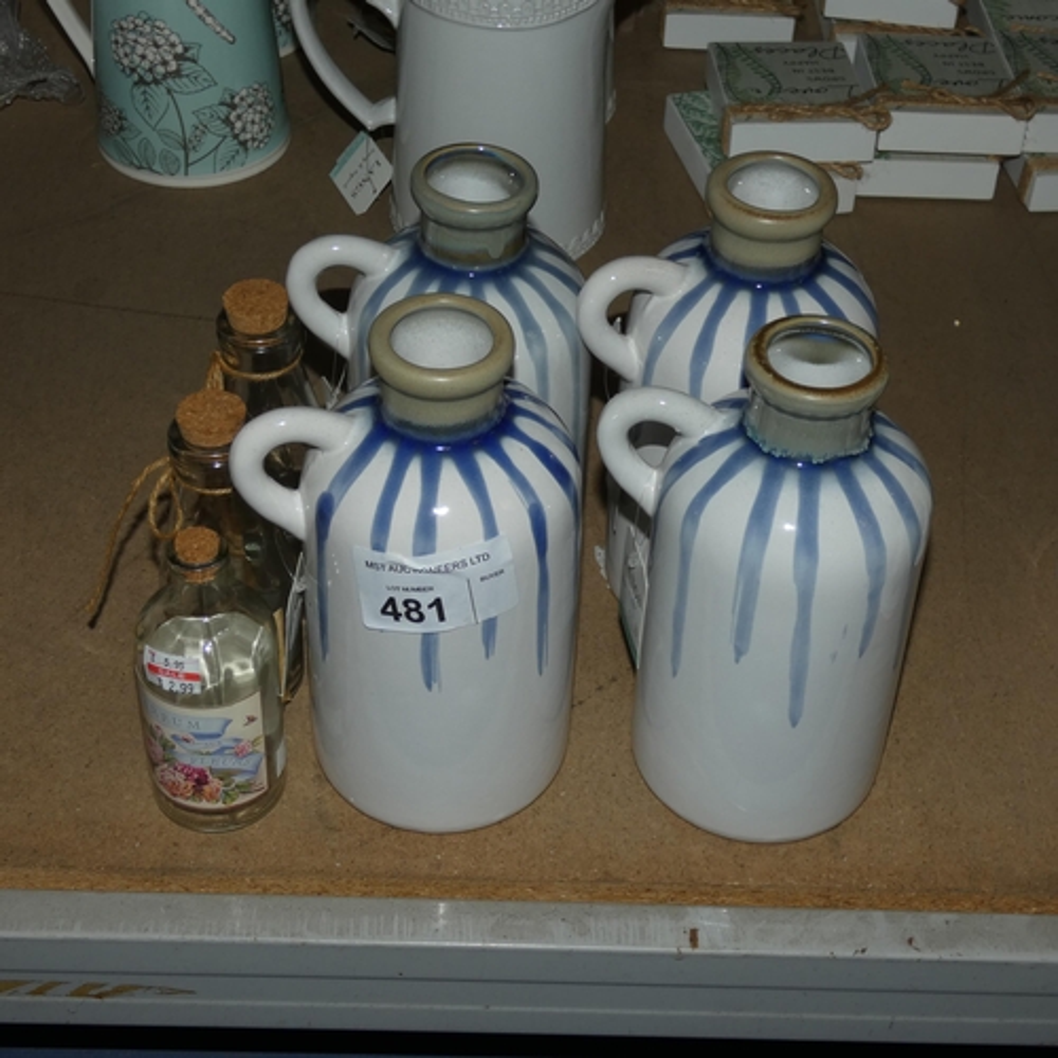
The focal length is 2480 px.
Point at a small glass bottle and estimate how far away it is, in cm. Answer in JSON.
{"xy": [238, 519], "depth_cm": 118.4}
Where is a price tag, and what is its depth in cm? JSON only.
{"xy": [436, 587], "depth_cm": 105.4}
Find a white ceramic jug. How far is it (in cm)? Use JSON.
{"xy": [434, 570], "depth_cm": 105.1}
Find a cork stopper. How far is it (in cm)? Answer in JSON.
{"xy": [210, 417], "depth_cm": 109.7}
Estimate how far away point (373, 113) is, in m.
1.497
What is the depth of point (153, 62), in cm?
147.8
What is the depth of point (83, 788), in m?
1.180
